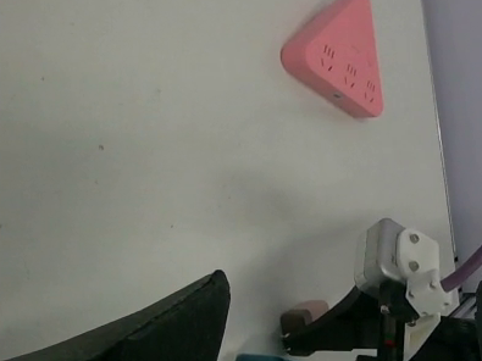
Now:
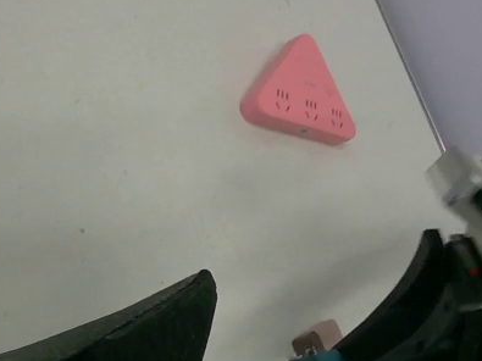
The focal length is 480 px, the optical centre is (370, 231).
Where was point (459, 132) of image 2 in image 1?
[460, 135]
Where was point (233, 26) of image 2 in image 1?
out of view
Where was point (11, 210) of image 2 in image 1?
[27, 101]
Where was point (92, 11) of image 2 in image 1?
out of view
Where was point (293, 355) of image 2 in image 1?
[279, 330]
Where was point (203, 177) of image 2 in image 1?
[232, 118]
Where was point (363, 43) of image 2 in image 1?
[400, 19]
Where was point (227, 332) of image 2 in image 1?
hidden
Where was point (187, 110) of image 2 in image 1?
[230, 39]
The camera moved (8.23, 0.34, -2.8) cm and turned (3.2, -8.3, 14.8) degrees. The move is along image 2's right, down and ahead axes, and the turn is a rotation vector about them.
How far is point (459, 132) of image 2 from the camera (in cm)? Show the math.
Same point in image 1: (460, 135)
Lens distortion: small
Corrected for the turn = (460, 135) rotated by (-3.2, 8.3, -14.8) degrees = (507, 130)
Disparity in x = 507 - 459 = 48 px
Pixels from centre = 507 - 370 = 137 px
Depth = (focal length * move right - pixels from centre * move ahead) / disparity = (480 * 8.23 - 137 * (-2.8)) / 48 = (3950.4 - (-383.6)) / 48 = 4334 / 48 = 90.3 cm
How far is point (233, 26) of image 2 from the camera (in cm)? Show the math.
Same point in image 1: out of view, so can't triangulate
Depth: about 54.3 cm
